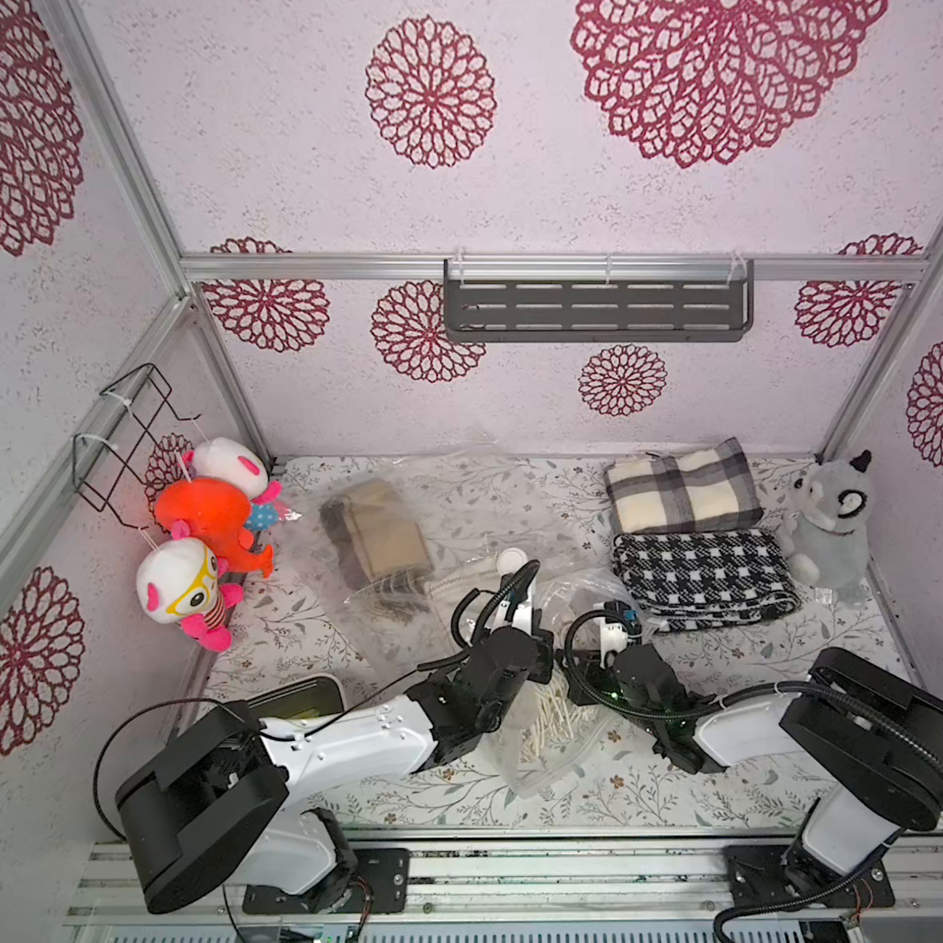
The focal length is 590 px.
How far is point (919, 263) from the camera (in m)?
0.951
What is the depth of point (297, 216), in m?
0.899
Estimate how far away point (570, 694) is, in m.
0.811
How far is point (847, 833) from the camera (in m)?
0.582
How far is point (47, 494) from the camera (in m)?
0.683
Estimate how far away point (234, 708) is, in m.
0.472
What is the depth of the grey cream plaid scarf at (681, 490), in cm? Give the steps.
True size ~ 27.2 cm
Endpoints: (608, 501), (754, 478)
Apparent size = sqrt((754 - 608)**2 + (501 - 478)**2) = 148 px
Depth = focal length * true size / apparent size = 590 * 27.2 / 148 = 108.4 cm
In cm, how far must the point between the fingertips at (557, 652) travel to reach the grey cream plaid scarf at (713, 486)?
44.5
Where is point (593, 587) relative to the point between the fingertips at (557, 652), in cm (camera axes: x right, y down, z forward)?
4.5, -10.8, -8.2
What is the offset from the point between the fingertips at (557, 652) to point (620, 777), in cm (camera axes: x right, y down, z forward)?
8.6, 16.3, -5.8
